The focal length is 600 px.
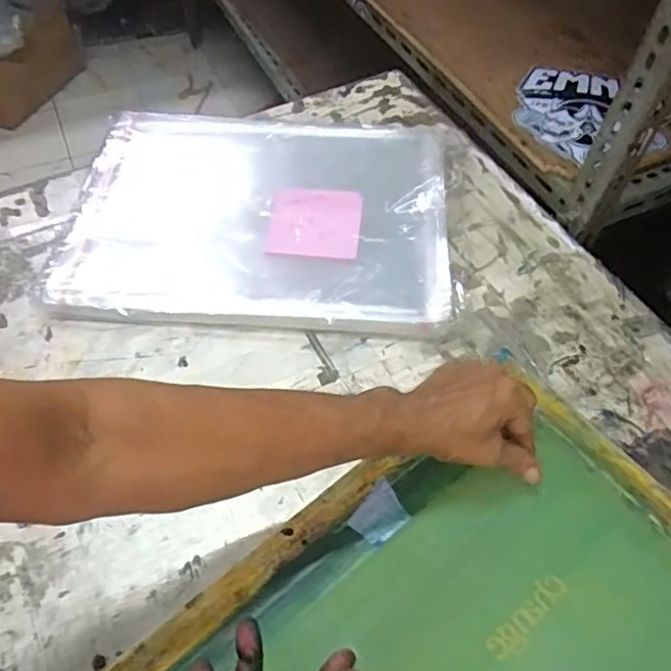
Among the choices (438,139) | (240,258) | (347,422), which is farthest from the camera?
(438,139)

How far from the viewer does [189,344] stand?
635 mm

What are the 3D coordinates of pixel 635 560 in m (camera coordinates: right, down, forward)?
(0.233, 0.174, 0.469)

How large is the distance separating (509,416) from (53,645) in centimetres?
39.8

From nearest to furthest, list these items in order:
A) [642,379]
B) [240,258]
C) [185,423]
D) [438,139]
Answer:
[185,423], [642,379], [240,258], [438,139]

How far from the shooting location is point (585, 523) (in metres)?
0.487

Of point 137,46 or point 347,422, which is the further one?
point 137,46

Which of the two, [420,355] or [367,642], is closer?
[367,642]

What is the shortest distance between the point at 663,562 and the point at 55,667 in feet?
1.560

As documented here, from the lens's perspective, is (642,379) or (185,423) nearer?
(185,423)

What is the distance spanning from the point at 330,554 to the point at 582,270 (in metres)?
0.432

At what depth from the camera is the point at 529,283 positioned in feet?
2.228

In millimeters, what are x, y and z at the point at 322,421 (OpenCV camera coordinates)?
(-9, 59, 411)

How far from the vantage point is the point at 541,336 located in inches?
25.06

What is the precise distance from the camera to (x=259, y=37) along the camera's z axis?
1.523 m

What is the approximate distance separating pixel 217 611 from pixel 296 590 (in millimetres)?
60

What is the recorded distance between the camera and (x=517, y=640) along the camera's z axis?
1.440 feet

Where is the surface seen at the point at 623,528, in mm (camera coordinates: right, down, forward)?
(230, 154, 484)

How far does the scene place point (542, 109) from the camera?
0.784 metres

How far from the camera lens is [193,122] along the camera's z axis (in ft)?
2.553

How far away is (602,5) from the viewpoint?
0.987m

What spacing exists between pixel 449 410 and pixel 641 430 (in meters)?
0.240

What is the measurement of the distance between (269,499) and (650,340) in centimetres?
42.4
